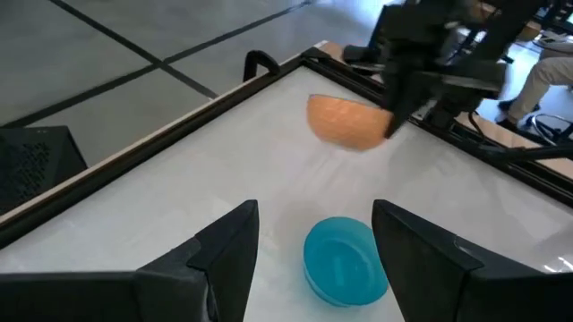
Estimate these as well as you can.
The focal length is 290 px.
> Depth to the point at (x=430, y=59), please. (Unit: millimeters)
301mm
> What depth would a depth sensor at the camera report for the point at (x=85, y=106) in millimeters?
1683mm
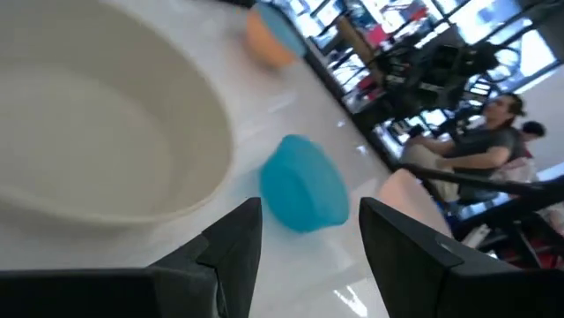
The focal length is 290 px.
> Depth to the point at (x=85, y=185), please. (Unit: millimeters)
189mm
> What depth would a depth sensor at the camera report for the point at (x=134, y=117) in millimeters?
249mm
